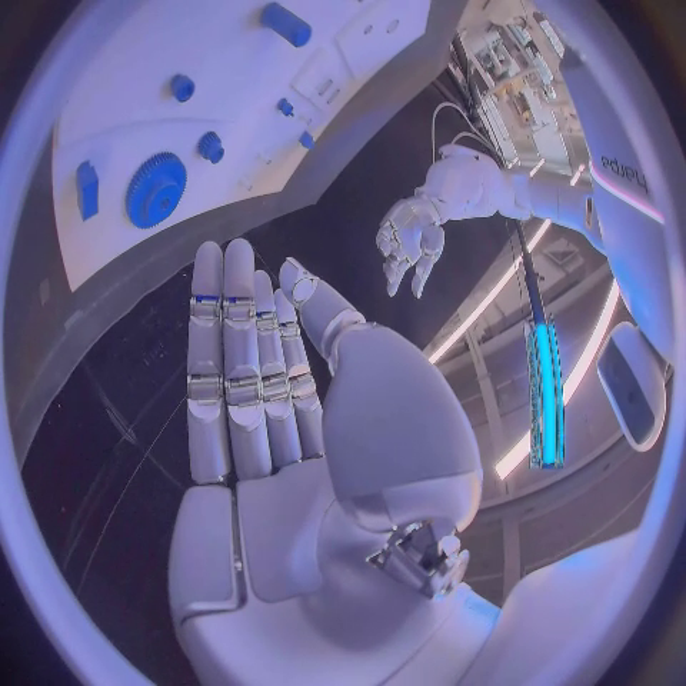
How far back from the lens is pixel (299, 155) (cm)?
Roughly 29.8 centimetres.
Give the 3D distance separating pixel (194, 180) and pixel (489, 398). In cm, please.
The distance is about 258.3 centimetres.
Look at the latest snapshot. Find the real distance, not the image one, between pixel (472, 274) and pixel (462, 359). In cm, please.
About 164.6 centimetres, straight-line.
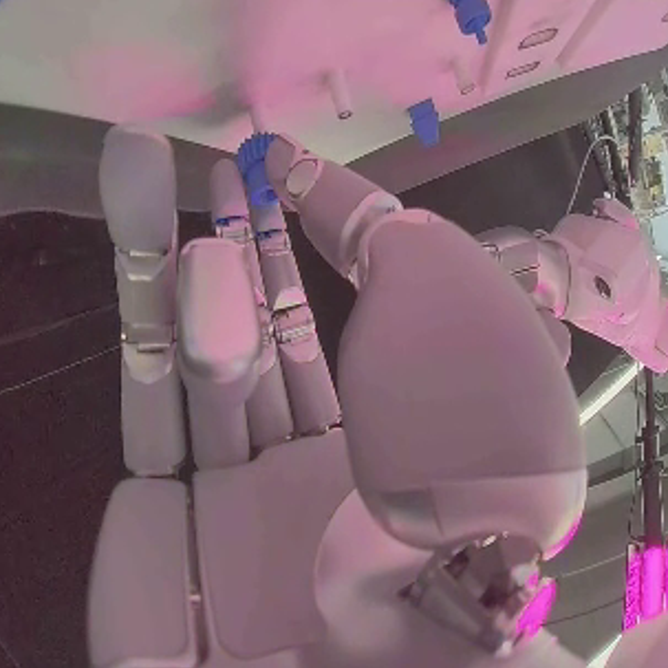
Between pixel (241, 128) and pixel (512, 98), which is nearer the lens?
Pixel (241, 128), it seems.
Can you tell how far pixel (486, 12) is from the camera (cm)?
I'd say 7.3 centimetres.
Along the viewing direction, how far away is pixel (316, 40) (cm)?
About 9.0 centimetres from the camera.
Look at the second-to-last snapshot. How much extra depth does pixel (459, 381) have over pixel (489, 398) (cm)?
My estimate is 58.6 centimetres.
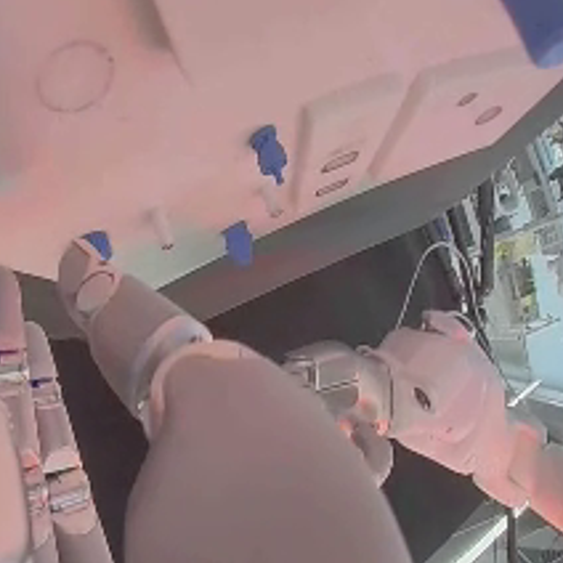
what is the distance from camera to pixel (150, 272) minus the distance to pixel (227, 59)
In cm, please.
That's about 17.8 centimetres.
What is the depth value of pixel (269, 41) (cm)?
It's about 10.8 centimetres away.
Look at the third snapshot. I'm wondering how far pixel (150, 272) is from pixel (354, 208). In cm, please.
Somewhere around 22.2 centimetres.
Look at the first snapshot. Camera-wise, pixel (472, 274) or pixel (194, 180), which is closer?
Should be pixel (194, 180).
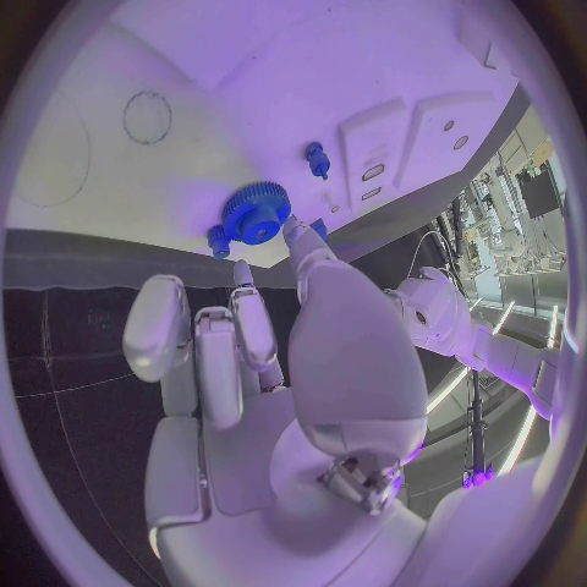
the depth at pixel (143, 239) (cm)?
10.2 centimetres, roughly.
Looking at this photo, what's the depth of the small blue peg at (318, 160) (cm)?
9.5 centimetres, roughly.
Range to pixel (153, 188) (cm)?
Somewhere near 7.3 centimetres.
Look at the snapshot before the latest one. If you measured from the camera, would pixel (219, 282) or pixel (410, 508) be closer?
It's pixel (219, 282).
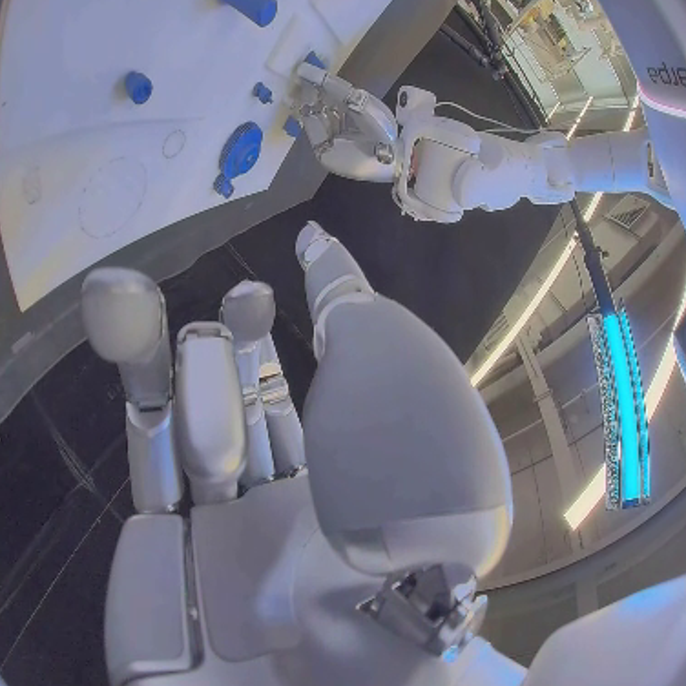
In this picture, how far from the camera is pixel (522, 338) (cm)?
Around 226.2 centimetres.
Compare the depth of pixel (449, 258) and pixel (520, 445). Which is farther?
Farther: pixel (520, 445)
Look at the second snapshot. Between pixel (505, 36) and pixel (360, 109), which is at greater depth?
I think pixel (360, 109).
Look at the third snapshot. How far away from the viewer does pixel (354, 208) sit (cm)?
Roughly 39.6 centimetres.
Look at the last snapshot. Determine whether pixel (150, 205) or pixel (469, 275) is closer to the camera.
Pixel (150, 205) sits closer.
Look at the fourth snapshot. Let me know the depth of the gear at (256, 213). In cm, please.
That's 12.1 centimetres.
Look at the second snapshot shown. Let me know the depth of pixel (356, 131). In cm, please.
19.7 centimetres.
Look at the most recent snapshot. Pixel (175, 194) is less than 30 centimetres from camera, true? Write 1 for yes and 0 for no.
1
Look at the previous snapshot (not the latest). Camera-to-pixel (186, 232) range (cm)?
Roughly 12.5 centimetres from the viewpoint.
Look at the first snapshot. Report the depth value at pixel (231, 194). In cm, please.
Close to 22.6 centimetres.
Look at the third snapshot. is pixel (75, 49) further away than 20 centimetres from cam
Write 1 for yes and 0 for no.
0
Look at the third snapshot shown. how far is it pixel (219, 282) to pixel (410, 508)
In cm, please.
About 120.2 centimetres.
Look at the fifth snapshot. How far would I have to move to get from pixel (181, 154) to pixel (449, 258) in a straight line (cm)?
approx 110.3 centimetres
